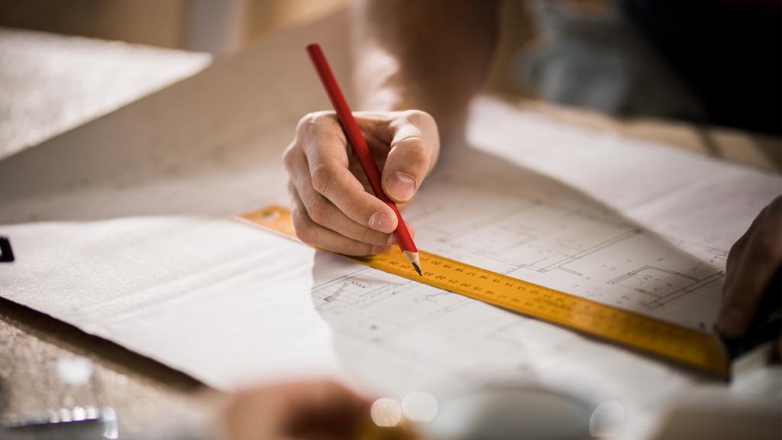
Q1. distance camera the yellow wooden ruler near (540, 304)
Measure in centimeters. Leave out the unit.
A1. 63.2

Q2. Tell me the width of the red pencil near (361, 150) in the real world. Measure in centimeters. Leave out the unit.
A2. 0.9

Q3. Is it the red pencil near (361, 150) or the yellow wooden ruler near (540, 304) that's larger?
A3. yellow wooden ruler

